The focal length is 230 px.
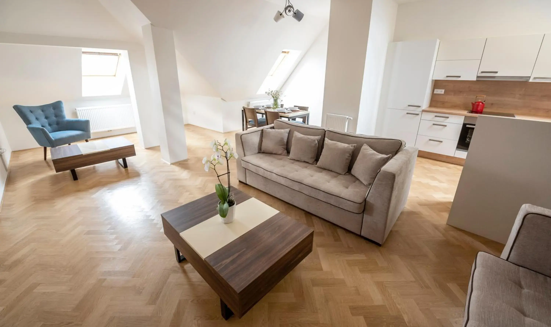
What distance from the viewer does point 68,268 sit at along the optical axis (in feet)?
6.23

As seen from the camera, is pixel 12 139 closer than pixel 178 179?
No

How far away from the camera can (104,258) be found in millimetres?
2002

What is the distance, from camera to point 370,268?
1.91 m

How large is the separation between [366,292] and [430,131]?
11.5ft

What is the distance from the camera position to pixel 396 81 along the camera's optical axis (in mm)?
4219

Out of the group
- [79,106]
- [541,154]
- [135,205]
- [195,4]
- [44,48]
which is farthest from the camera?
[79,106]

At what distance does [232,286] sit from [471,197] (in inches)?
94.5

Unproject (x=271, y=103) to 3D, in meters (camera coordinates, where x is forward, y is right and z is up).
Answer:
(6.57, -0.11, 1.70)

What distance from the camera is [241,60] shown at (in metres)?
4.92

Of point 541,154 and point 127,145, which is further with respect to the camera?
point 127,145

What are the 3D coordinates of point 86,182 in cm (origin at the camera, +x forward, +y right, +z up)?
(335, -273, -28)

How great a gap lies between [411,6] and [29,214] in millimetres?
6311

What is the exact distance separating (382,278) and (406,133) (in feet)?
11.0

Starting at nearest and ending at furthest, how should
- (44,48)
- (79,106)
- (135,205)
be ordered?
(135,205), (44,48), (79,106)

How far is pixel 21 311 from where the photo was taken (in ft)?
5.13

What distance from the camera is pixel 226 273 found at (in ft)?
4.42

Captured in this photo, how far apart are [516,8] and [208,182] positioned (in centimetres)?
513

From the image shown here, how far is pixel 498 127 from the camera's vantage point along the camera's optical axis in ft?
6.59

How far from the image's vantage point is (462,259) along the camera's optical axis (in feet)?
6.57

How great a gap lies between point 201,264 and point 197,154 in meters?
3.32

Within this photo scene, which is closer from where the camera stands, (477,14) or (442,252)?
(442,252)

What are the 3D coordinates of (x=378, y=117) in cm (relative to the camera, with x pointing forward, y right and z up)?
(461, 205, 92)
